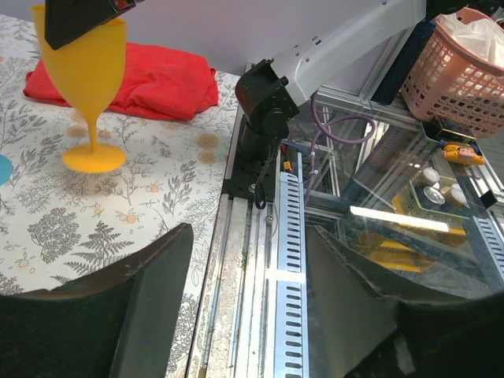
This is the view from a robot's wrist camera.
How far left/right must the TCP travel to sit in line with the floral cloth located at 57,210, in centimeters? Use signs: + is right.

-24.3

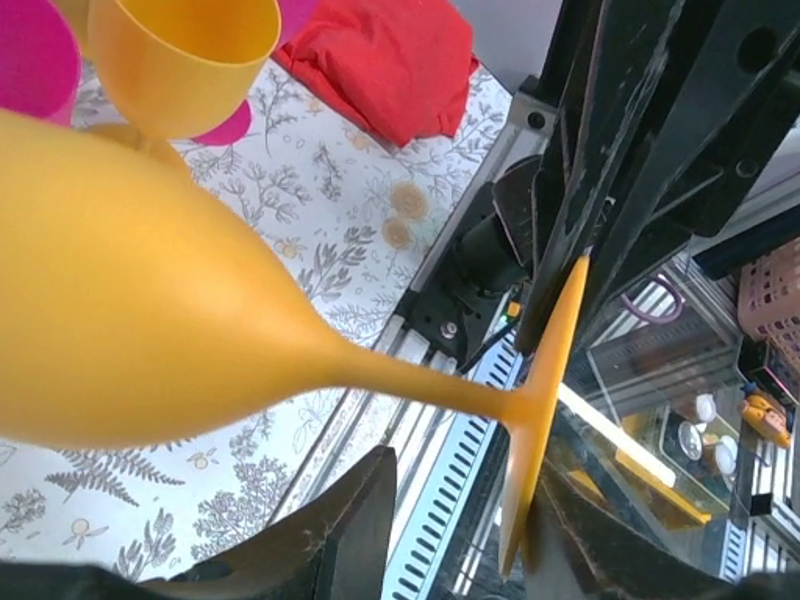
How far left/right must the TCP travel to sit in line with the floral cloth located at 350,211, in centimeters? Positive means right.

-8.9

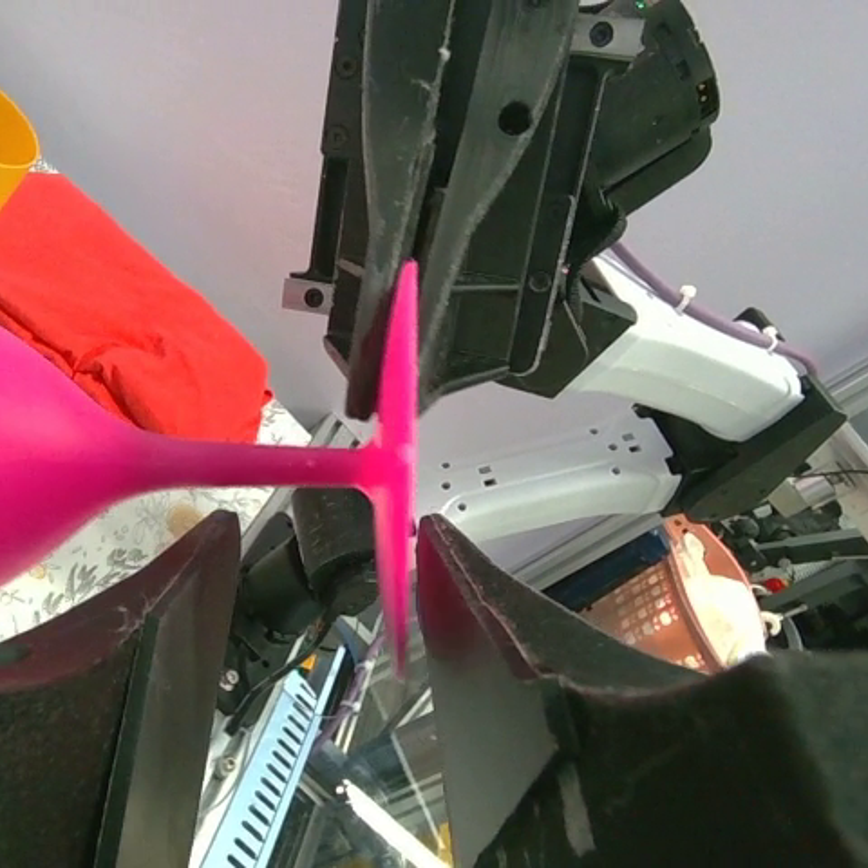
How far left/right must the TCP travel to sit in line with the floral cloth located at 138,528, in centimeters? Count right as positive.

-14.1

